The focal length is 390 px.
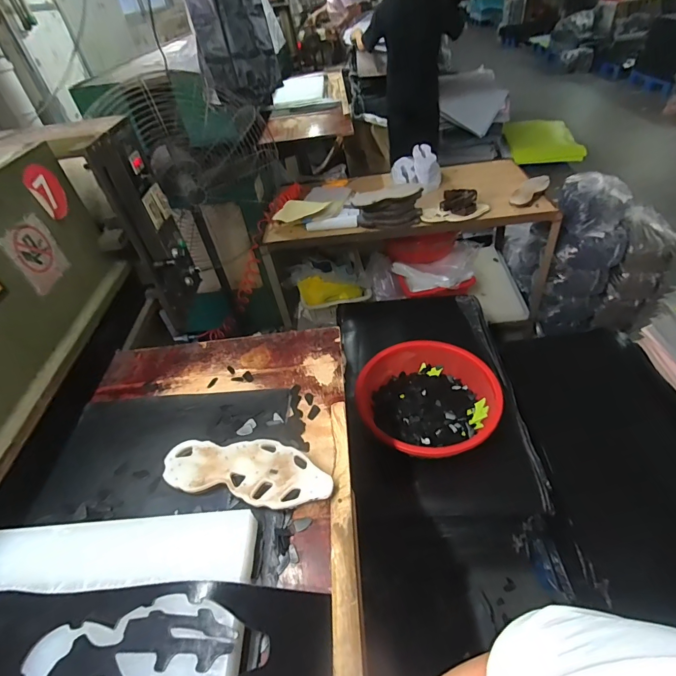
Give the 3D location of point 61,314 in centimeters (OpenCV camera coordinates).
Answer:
(-52.7, -4.4, 77.4)

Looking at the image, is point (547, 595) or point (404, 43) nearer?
point (547, 595)

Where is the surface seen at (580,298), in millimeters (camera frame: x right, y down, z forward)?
(1067, -173, 1686)

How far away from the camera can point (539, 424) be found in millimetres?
1837

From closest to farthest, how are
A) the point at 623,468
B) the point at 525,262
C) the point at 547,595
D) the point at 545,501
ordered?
the point at 545,501 → the point at 547,595 → the point at 623,468 → the point at 525,262

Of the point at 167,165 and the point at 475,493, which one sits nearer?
the point at 475,493

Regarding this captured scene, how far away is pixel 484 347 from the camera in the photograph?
1.360 m

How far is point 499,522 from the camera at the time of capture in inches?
40.30

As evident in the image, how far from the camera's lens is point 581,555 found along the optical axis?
100.4 cm

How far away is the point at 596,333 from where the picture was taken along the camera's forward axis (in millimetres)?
1565

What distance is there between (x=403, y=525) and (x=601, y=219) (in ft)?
4.516

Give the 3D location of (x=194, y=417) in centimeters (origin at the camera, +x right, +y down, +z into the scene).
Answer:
(-26.5, 14.9, 73.9)

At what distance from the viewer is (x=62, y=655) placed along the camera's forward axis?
0.449 metres

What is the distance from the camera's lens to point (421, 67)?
229.7cm

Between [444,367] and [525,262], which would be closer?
[444,367]

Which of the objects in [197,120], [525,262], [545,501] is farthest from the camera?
[525,262]

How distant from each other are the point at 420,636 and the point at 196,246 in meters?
1.645

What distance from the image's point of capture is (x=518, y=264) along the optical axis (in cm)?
205.1

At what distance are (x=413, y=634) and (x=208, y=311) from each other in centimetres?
165.9

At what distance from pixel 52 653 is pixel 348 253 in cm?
195.2

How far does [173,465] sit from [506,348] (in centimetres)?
172.8

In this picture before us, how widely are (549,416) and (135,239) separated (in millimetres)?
1794

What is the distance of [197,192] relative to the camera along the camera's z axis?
51.23 inches
